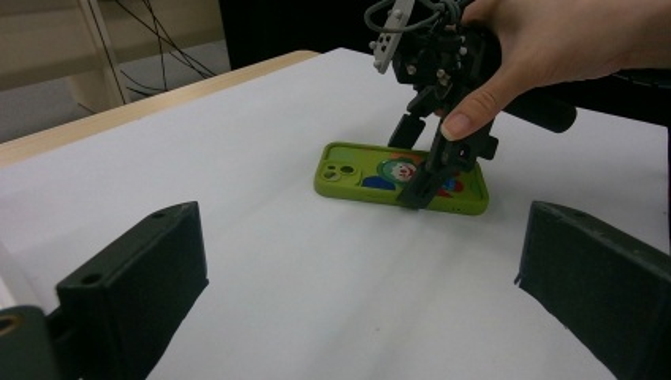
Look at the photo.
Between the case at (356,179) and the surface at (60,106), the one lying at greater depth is the surface at (60,106).
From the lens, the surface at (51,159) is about 331 millimeters away.
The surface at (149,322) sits 71 millimeters from the camera.
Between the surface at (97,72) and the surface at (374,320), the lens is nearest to the surface at (374,320).
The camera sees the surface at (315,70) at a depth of 565 millimeters.
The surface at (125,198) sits 290 millimeters from the camera.
